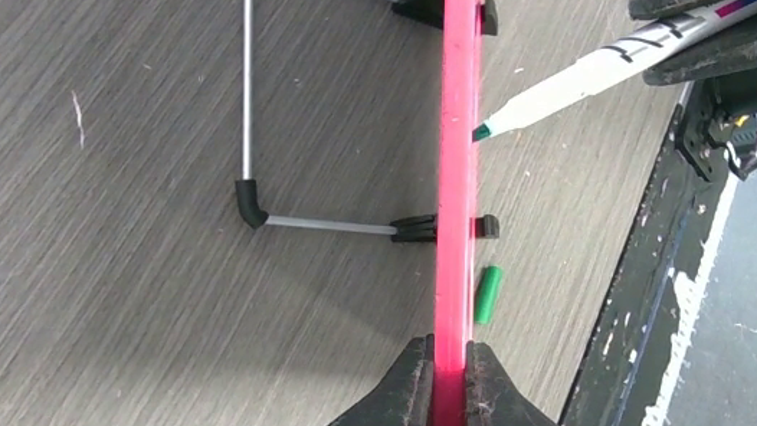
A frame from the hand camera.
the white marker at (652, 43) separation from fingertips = 95 mm
